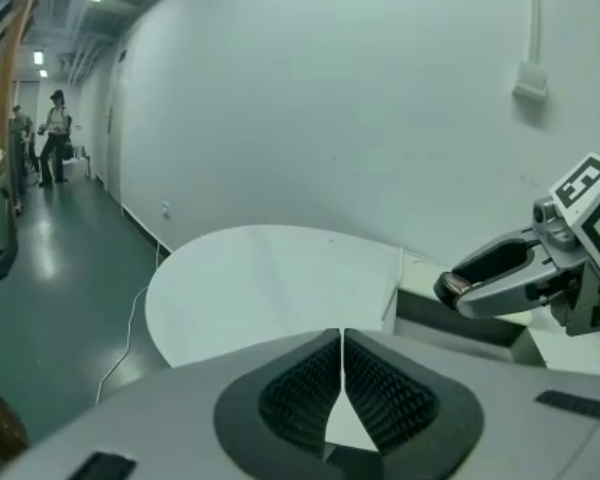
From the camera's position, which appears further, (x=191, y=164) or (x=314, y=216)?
(x=191, y=164)

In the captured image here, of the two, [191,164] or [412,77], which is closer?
[412,77]

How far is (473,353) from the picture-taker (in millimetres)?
257

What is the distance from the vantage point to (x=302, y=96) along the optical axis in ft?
2.226

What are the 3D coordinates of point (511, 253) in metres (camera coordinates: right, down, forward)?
(0.223, 0.020, 0.169)

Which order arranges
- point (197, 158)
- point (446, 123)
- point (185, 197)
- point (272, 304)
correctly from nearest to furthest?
point (272, 304) → point (446, 123) → point (197, 158) → point (185, 197)

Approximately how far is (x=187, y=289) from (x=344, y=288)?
273 mm

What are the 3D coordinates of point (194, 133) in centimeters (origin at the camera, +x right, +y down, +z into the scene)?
(-59.0, -56.1, 108.1)

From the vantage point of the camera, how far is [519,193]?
0.392m

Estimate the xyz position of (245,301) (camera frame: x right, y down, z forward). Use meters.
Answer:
(-0.087, 0.096, 0.341)

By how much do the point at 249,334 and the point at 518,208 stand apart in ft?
2.247

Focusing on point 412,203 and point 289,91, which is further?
point 289,91

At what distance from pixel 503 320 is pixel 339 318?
0.862ft

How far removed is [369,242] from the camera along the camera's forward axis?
0.629 metres

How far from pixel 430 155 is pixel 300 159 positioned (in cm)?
43.8

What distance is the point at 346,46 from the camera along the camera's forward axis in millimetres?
544

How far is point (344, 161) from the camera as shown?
0.657 metres

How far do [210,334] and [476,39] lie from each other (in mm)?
888

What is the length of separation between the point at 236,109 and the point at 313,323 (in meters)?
0.939

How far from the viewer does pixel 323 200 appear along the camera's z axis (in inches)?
29.06

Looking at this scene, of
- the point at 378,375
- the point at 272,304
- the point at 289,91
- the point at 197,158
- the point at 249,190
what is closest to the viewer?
the point at 378,375

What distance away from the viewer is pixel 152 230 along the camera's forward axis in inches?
65.84

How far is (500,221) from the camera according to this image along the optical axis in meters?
0.440
